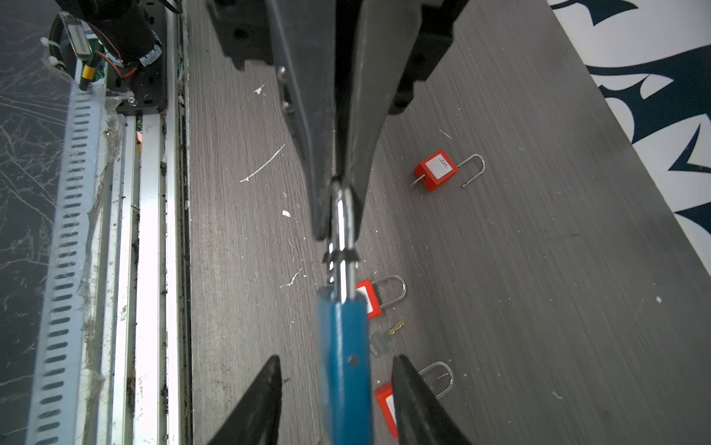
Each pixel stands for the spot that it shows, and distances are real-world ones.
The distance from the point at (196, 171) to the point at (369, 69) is 0.311 meters.
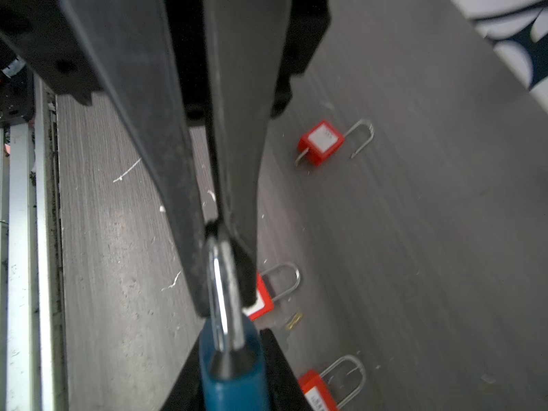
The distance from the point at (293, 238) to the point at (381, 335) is 0.129 meters.
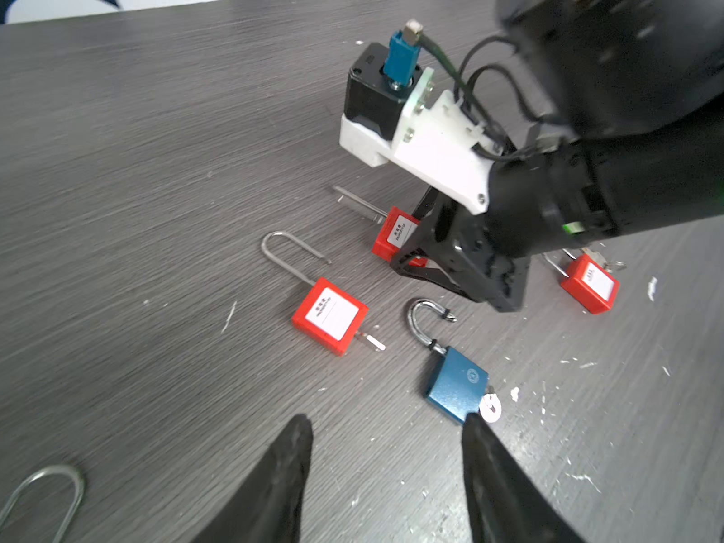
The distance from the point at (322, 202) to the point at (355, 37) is 0.255 meters.
